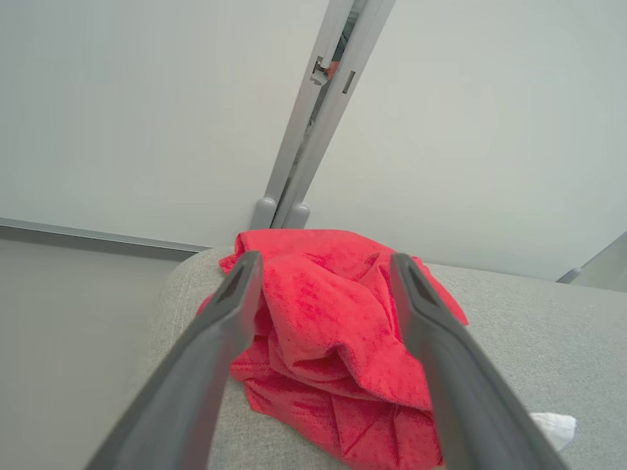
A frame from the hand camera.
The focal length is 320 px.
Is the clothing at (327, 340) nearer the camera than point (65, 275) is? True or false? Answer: true
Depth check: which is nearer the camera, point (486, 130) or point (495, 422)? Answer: point (495, 422)
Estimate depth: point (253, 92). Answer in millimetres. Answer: about 488 millimetres
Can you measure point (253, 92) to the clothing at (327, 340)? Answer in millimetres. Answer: about 438 millimetres
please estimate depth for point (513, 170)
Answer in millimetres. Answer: about 669 millimetres
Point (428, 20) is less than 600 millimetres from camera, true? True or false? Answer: true
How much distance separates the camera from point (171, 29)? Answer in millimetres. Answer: about 414 millimetres
